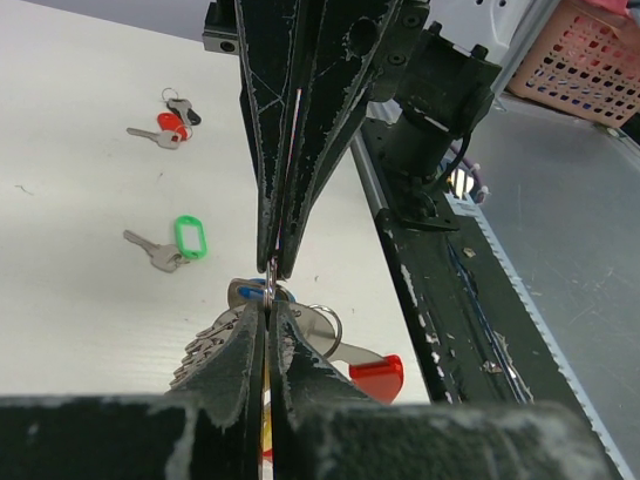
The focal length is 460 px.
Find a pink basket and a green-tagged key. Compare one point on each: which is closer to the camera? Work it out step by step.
Pink basket: at (580, 68), depth ≈ 76.4 cm
Green-tagged key: at (190, 231), depth ≈ 36.7 cm
Comparison: 36.7 < 76.4
Closer: green-tagged key
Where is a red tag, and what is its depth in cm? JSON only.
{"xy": [169, 121], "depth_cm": 46.8}
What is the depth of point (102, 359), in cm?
27.5
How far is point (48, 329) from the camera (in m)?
0.28
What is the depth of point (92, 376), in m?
0.27
